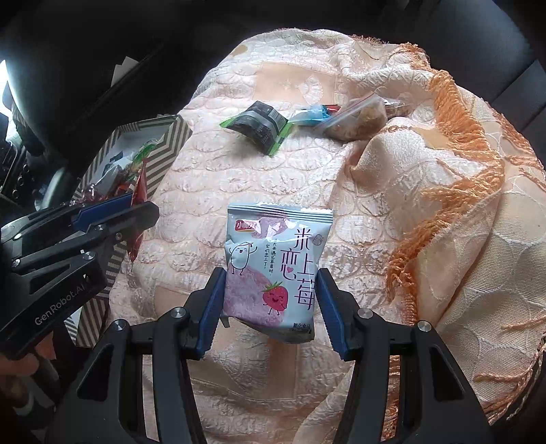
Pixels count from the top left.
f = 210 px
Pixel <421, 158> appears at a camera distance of 12 centimeters.
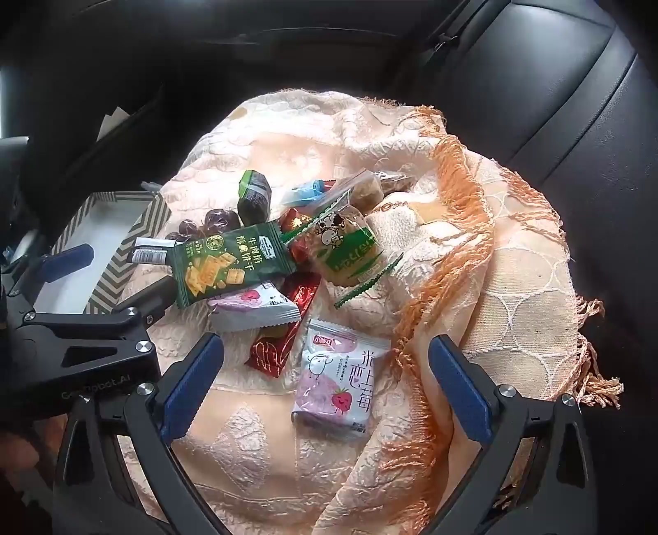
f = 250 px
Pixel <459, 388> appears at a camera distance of 8 centimeters.
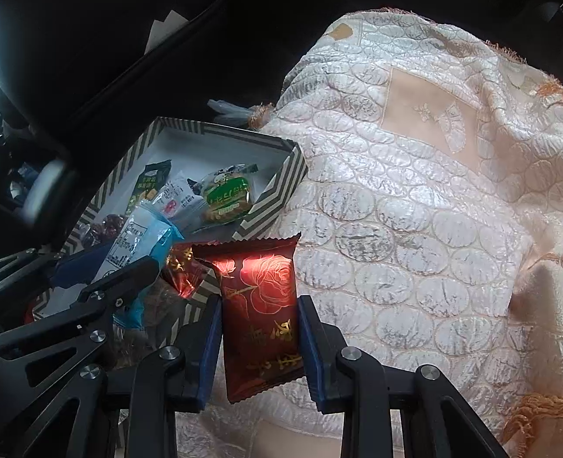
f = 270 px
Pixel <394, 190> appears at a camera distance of 21 centimeters.
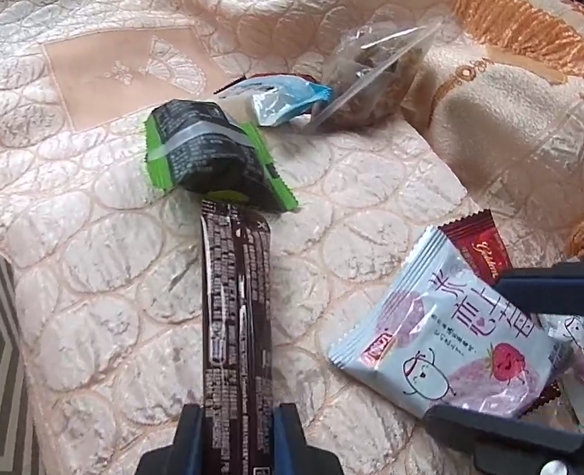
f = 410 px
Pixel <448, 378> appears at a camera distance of 12 centimeters.
